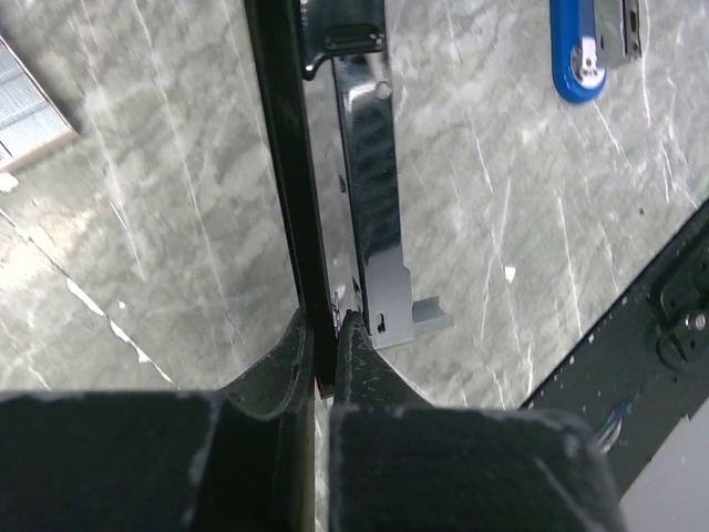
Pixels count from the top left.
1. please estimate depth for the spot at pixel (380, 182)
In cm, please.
~12.0 centimetres
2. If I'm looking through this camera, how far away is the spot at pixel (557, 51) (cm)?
~24.9 centimetres
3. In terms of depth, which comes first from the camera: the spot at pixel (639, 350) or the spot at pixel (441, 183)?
the spot at pixel (441, 183)
